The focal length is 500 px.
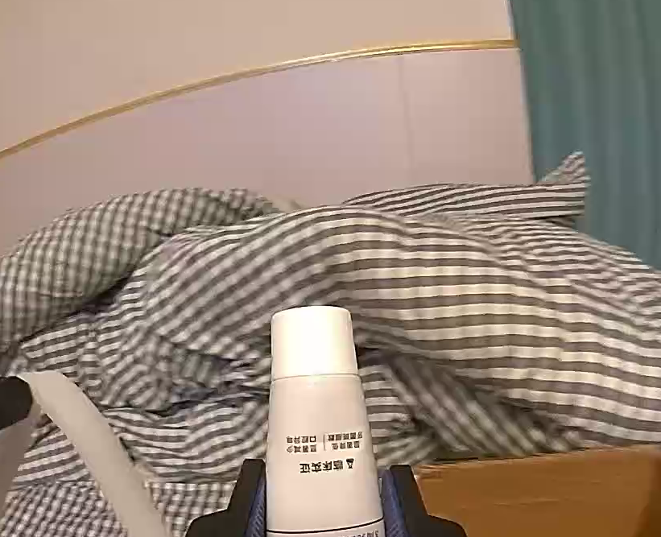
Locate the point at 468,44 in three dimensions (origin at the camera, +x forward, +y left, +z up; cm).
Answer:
(122.8, -37.0, 62.2)

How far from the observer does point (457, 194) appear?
92.1 cm

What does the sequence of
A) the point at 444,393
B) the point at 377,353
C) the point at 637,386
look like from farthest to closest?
1. the point at 377,353
2. the point at 444,393
3. the point at 637,386

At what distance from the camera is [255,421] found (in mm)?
599

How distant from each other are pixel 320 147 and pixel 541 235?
0.92 m

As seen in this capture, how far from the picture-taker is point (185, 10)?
4.148ft

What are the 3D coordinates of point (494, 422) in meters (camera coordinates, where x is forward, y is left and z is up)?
(0.420, -0.151, -0.136)

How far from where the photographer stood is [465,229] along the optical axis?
19.70 inches

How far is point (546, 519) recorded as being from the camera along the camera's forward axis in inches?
13.96

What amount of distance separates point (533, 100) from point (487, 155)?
0.750ft

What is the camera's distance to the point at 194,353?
1.875 ft

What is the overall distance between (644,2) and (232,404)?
5.204ft

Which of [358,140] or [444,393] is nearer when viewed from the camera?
[444,393]

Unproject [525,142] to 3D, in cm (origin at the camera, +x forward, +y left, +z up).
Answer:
(129.1, -53.7, 36.7)

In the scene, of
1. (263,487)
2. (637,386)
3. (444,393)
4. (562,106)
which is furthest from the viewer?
(562,106)

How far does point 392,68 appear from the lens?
1273 mm

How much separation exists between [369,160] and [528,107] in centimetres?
48.4

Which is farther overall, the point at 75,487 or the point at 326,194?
the point at 326,194

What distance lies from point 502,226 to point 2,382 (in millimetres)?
517

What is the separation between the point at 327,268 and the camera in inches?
19.25

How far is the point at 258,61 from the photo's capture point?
130.0 centimetres

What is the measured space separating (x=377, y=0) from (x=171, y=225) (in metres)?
0.92

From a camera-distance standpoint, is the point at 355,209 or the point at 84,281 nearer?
the point at 355,209
